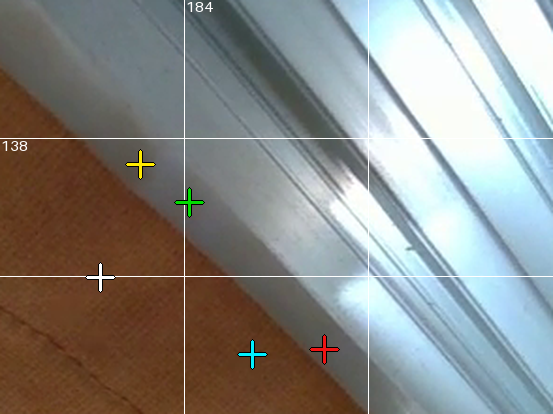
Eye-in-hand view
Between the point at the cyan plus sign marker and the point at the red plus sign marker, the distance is 0.011 m.
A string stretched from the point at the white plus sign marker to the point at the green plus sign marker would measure 0.016 m.
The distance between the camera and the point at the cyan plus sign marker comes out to 0.105 m.
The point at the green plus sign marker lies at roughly 0.094 m from the camera.
